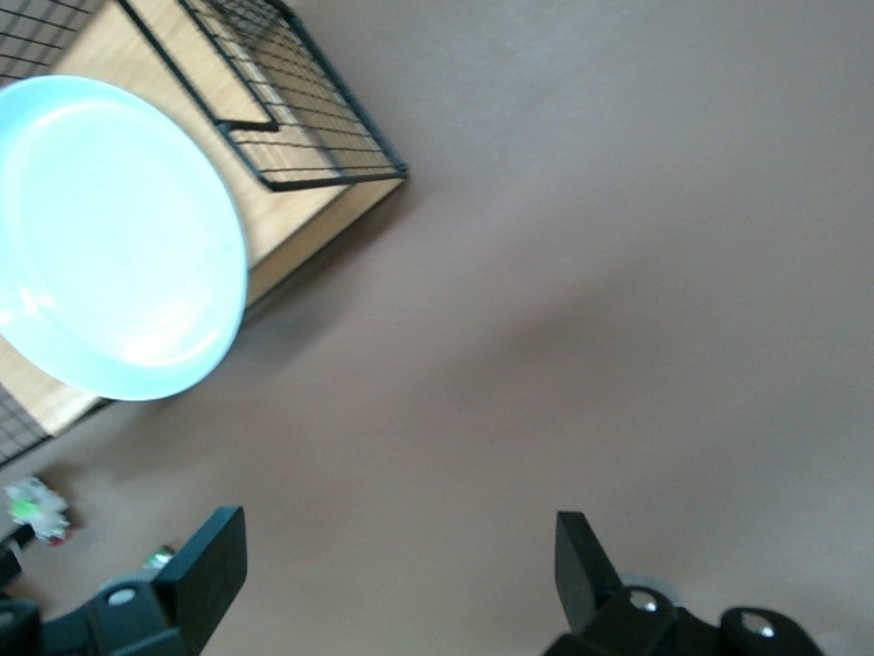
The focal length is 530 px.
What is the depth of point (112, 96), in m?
0.283
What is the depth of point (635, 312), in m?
0.446
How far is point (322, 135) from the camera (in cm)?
30.9
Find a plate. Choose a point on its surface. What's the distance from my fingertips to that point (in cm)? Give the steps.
Where the fingertips would meet: pixel (405, 522), depth ≈ 16.4 cm
Plate: pixel (109, 233), depth ≈ 31.5 cm
Ahead = object depth - fingertip depth = 31.5 - 16.4 = 15.1 cm
Right of the fingertips ≈ -18.8 cm
Down from the fingertips ≈ -11.8 cm
Total distance = sqrt(ahead^2 + right^2 + down^2) = sqrt(15.1^2 + (-18.8)^2 + (-11.8)^2) = 26.8 cm
